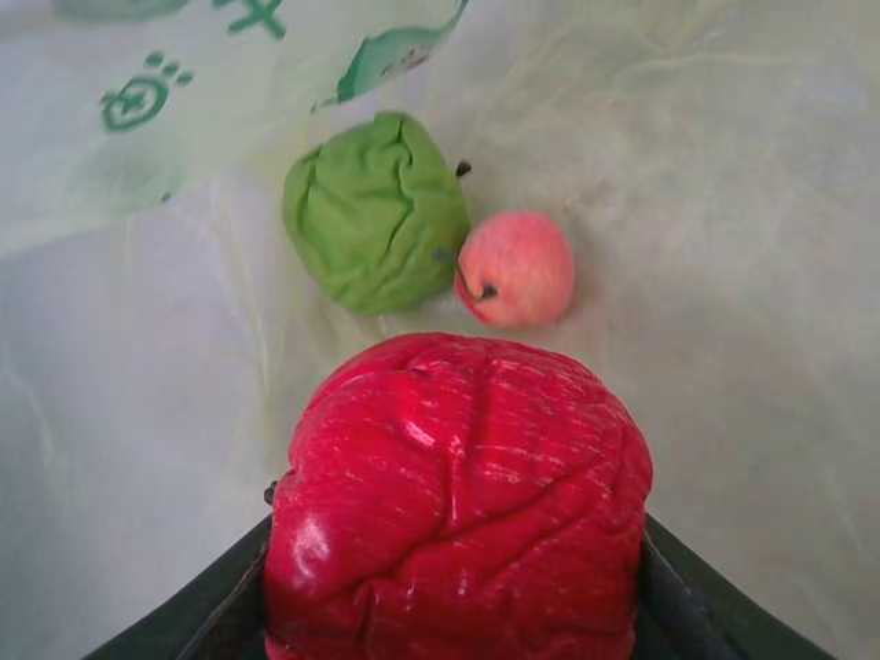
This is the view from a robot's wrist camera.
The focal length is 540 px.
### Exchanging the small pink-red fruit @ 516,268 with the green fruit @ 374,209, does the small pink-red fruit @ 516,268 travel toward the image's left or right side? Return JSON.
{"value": "left"}

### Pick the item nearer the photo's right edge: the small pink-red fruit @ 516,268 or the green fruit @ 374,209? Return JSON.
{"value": "the small pink-red fruit"}

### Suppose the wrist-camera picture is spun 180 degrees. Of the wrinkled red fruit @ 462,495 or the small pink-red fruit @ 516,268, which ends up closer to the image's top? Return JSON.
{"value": "the wrinkled red fruit"}

